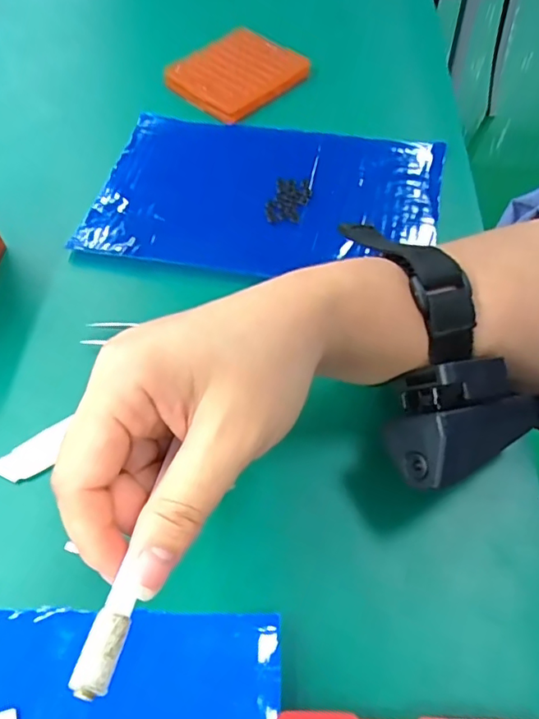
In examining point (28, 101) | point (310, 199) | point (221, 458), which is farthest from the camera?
point (28, 101)

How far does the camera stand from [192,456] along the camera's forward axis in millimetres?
169

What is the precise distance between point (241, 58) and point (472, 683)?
17.44 inches

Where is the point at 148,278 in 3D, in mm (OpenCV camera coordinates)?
(-72, -48, 323)

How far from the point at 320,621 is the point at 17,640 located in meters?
0.12

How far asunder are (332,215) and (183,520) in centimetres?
24.6

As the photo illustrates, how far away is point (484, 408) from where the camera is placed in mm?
222

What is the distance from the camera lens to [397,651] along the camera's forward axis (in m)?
0.22

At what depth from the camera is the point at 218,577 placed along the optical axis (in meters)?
0.24

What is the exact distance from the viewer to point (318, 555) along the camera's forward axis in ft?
0.80

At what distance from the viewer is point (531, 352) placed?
0.24 m

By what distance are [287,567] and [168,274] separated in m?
0.18

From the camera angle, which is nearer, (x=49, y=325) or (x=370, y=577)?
(x=370, y=577)

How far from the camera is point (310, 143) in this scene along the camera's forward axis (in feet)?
1.28

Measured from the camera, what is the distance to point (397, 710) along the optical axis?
20.9 centimetres

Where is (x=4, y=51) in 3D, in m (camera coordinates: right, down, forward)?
(-0.230, -0.267, 0.475)

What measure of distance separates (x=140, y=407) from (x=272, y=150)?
0.27m

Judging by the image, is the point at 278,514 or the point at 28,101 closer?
the point at 278,514

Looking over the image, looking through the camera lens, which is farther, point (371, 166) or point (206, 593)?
point (371, 166)

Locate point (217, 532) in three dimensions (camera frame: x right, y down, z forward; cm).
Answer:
(-2.4, 7.8, 24.7)

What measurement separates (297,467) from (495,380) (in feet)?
0.32

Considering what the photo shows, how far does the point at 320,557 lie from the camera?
243 millimetres

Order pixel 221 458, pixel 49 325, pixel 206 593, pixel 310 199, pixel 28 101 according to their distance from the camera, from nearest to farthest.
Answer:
pixel 221 458 → pixel 206 593 → pixel 49 325 → pixel 310 199 → pixel 28 101
